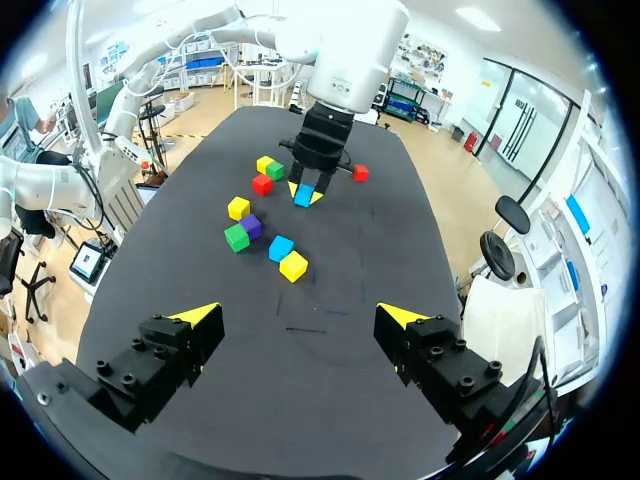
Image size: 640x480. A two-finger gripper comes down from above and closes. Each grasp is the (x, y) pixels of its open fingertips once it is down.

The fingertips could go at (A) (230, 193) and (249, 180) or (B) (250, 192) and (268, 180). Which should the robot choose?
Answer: B

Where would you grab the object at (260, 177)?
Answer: [[246, 186], [279, 191]]

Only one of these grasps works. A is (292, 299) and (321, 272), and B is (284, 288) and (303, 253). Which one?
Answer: B

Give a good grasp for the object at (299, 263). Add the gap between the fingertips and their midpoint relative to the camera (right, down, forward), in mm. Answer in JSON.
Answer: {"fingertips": [[280, 286], [304, 254]], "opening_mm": 69, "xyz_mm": [-20, 59, 327]}

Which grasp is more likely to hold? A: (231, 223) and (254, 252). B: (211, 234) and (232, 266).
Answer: A

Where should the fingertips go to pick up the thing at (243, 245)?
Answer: [[226, 251], [262, 224]]

